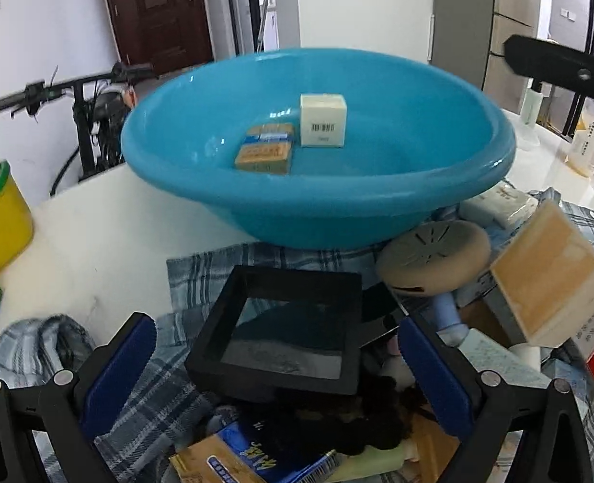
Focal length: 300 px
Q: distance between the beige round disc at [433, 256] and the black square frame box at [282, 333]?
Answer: 10.3 cm
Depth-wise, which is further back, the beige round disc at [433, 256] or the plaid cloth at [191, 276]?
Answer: the plaid cloth
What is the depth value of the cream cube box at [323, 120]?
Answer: 30.6 cm
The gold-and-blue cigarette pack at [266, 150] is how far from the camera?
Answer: 28.9 cm
